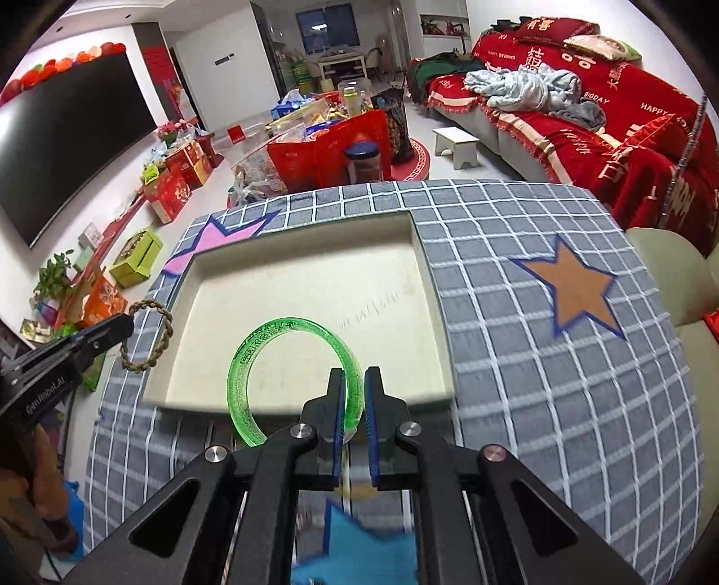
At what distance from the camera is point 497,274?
0.263 m

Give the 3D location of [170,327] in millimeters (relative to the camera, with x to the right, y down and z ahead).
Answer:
(-132, 15, 171)

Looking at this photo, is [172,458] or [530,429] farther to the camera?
[172,458]

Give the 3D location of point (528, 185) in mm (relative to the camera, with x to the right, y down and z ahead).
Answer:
(286, -198, 350)

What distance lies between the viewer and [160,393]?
23.6cm

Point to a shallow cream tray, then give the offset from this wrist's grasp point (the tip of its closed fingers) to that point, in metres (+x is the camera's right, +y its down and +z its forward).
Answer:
(431,288), offset (0.068, -0.054, 0.106)

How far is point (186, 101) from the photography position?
233.0cm

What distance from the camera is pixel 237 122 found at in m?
3.566

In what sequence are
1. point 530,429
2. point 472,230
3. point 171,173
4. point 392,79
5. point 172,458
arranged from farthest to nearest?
point 392,79 > point 171,173 > point 472,230 > point 172,458 > point 530,429

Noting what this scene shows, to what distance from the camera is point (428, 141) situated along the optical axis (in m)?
1.752

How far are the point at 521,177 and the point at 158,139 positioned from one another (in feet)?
10.917

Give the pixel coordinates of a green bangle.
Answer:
(287, 373)

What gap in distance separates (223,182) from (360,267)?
228.0cm

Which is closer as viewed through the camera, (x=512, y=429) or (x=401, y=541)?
(x=401, y=541)

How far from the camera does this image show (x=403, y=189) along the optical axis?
0.382 m

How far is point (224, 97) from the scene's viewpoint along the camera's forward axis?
3141mm

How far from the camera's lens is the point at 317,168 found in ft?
2.117

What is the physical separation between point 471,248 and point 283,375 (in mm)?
241

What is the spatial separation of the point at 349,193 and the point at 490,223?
0.211 m

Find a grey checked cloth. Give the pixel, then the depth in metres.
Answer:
(539, 360), 0.200 metres
